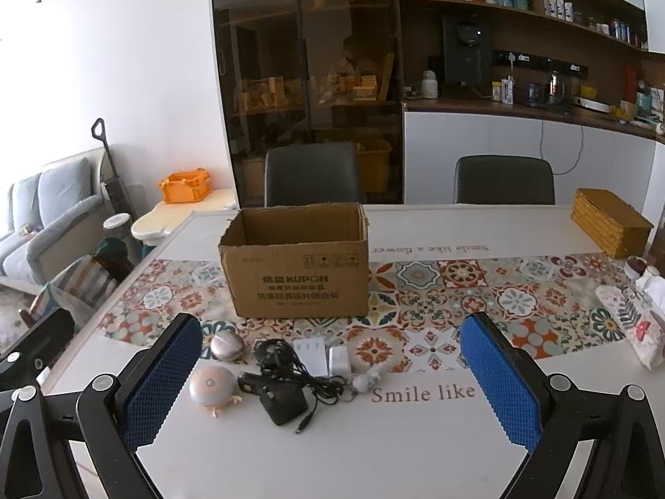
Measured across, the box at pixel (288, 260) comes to 227 mm.
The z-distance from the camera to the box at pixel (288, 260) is 467 mm.
